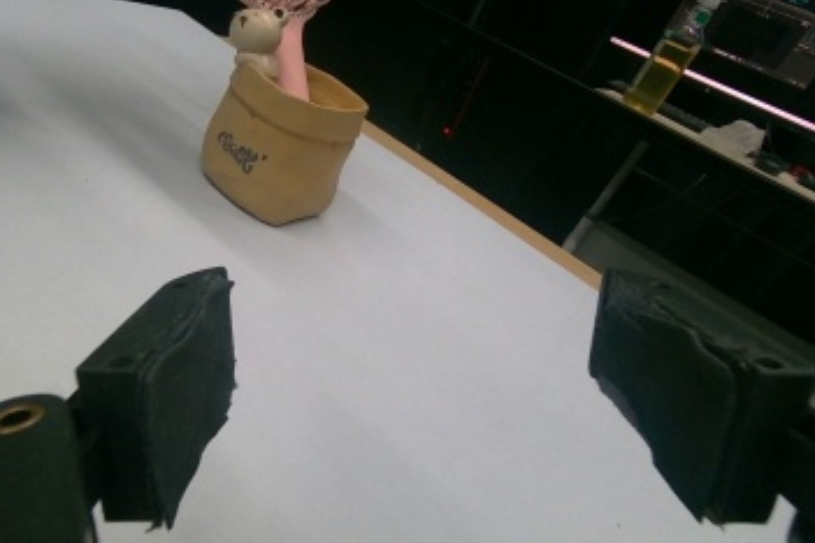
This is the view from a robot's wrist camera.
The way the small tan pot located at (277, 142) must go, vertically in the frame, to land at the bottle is up.
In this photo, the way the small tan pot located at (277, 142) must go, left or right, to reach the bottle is right.
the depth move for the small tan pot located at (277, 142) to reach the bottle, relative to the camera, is farther
